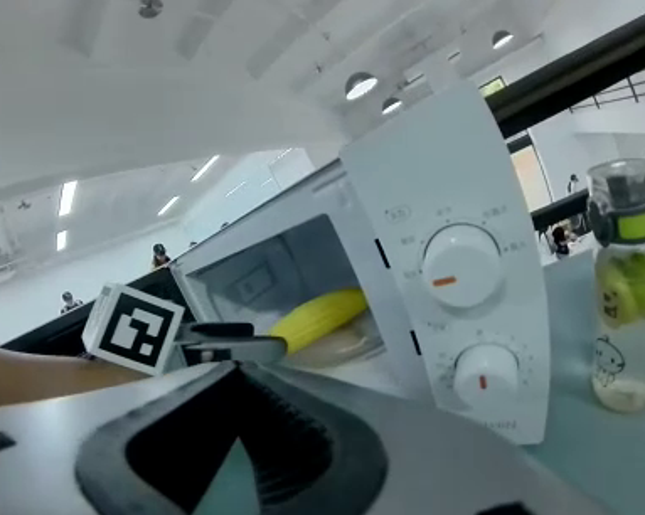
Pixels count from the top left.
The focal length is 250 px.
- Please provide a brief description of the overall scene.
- The photograph shows a tilted view of an open white microwave with two round dials, with a yellow object at its opening. A clear bottle stands to the right, and a cube bearing a black and white marker is visible on the left. The setting is a large, bright indoor space with white walls, ceiling lights and a few people in the background.
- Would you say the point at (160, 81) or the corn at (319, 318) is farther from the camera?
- the point at (160, 81)
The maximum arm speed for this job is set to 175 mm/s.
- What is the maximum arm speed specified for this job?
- 175 mm/s
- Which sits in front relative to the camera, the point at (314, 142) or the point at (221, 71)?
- the point at (221, 71)
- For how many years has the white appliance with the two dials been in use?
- The photograph does not show how long the appliance has been in use.
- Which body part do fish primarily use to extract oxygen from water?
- Fish primarily use their gills to extract oxygen from water.
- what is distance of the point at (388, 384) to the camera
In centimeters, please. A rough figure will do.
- approx. 25 centimeters
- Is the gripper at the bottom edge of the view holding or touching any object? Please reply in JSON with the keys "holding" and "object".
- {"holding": false, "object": null}
